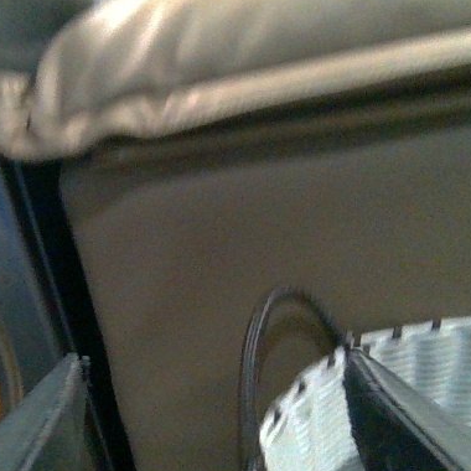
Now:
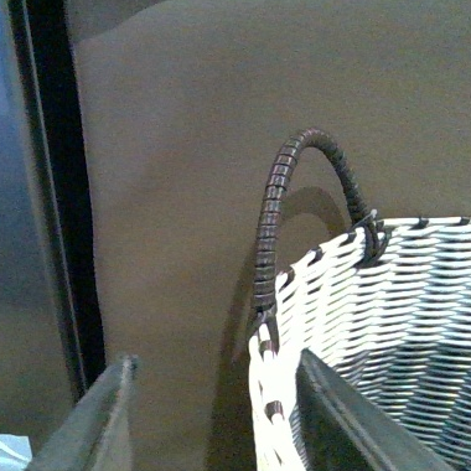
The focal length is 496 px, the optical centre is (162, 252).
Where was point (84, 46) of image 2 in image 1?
[82, 228]
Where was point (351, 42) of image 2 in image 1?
[305, 199]
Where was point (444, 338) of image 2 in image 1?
hidden
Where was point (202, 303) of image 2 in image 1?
[213, 414]
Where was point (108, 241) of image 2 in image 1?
[122, 372]
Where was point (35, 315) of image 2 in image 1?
hidden
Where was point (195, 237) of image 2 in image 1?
[198, 362]
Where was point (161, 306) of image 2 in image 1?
[178, 420]
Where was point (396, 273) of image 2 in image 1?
hidden
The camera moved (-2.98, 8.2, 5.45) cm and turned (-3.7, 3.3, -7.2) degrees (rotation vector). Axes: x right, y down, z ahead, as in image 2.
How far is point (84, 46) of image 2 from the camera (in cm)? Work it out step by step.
Same point in image 1: (82, 228)
Lens distortion: small
Corrected for the turn = (82, 228) rotated by (3.7, -3.3, 7.2) degrees = (58, 184)
Parallax in y = 184 - 46 = 138 px
Pixels from centre = 184 - 252 = -68 px
Depth = (focal length * move down - pixels from centre * move ahead) / parallax = (496 * 8.2 - (-68) * 5.45) / 138 = (4067.2 - (-370.6)) / 138 = 4437.8 / 138 = 32.2 cm
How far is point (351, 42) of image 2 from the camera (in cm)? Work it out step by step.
Same point in image 1: (305, 199)
Lens distortion: small
Corrected for the turn = (305, 199) rotated by (3.7, -3.3, 7.2) degrees = (283, 184)
Parallax in y = 184 - 42 = 142 px
Pixels from centre = 184 - 252 = -68 px
Depth = (focal length * move down - pixels from centre * move ahead) / parallax = (496 * 8.2 - (-68) * 5.45) / 142 = (4067.2 - (-370.6)) / 142 = 4437.8 / 142 = 31.3 cm
